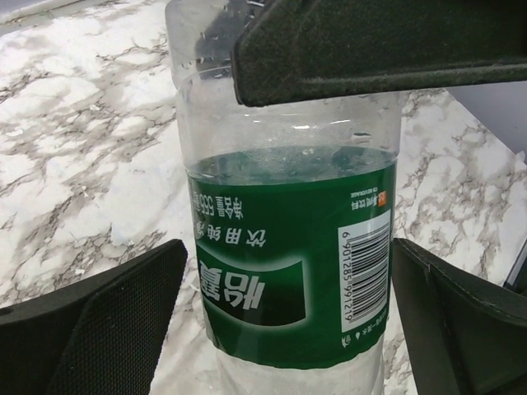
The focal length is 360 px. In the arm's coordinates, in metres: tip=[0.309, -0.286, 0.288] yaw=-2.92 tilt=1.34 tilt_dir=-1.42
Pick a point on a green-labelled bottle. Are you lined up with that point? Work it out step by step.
Green-labelled bottle: at (281, 206)
Where the gripper would land if lowered vertically: (286, 246)
Gap right in the image ≈ -0.017 m
Gap up in the image ≈ -0.011 m, after correcting for the viewing angle (in raw pixels, the point is above the landing spot)
Image right, in the arm's axes = (cos(yaw), sin(yaw)) = (cos(-2.92), sin(-2.92)) = (-0.976, -0.220)
Image up, in the arm's axes = (-sin(yaw), cos(yaw)) = (0.220, -0.976)
Move = gap right × image right + gap up × image up = -0.017 × (-0.976, -0.220) + (-0.011) × (0.220, -0.976) = (0.014, 0.014) m
Target = tip + move = (0.309, -0.286) + (0.014, 0.014) = (0.323, -0.272) m
Length of the move = √(0.014² + 0.014²) = 0.01980 m
Lined up (within 0.02 m)? 0.01980 < 0.02, so yes
